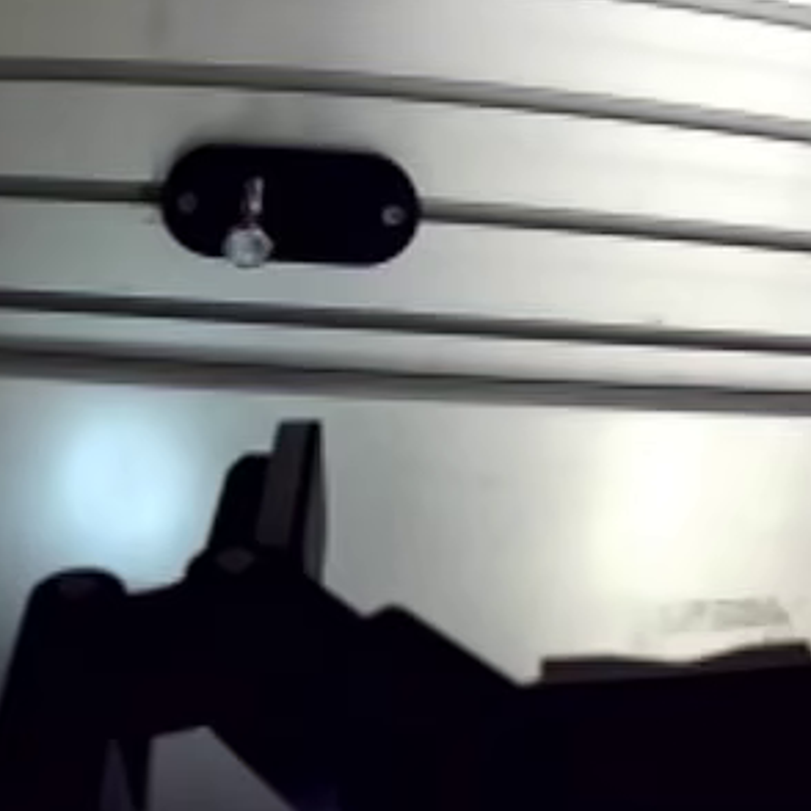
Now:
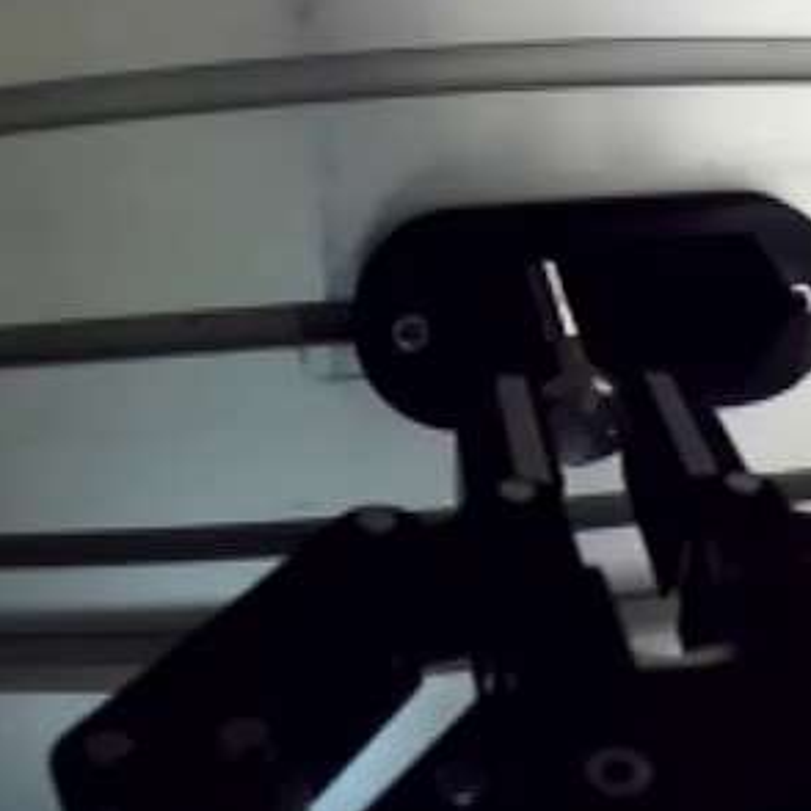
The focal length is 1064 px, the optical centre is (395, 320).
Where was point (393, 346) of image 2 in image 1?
[178, 208]
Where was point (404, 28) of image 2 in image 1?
[203, 54]
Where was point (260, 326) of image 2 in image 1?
[118, 192]
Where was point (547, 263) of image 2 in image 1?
[258, 177]
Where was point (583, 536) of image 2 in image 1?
[270, 328]
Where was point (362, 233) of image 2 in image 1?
[172, 151]
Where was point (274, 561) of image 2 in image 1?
[110, 318]
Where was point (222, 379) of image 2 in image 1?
[95, 216]
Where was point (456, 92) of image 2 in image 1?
[226, 87]
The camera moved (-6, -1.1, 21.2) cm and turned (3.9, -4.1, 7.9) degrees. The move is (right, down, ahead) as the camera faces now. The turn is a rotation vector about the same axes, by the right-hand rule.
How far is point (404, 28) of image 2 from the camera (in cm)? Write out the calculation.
Match in image 1: (203, 54)
Lens distortion: too large to triangulate
Estimated depth ≈ 20.0 cm
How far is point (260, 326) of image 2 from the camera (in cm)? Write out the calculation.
Match in image 1: (118, 192)
Lens distortion: too large to triangulate
Estimated depth ≈ 22.2 cm
